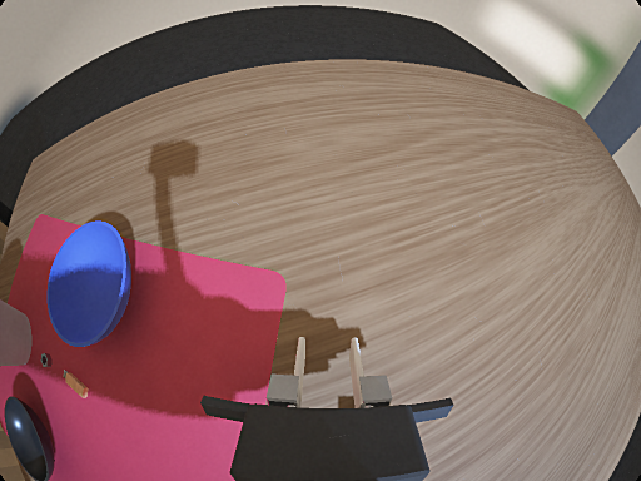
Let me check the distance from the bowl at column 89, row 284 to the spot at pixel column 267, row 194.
18.8 centimetres

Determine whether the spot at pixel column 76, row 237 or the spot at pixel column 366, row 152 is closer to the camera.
the spot at pixel column 76, row 237

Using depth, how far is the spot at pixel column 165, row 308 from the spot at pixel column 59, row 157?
35.3 centimetres

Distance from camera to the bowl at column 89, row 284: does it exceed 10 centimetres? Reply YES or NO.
YES

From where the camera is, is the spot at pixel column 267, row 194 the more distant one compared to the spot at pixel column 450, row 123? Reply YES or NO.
NO

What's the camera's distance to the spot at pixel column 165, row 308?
15.7 centimetres

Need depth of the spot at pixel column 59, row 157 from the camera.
21.5 centimetres

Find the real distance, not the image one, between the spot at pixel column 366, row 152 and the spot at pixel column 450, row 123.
16.4 centimetres

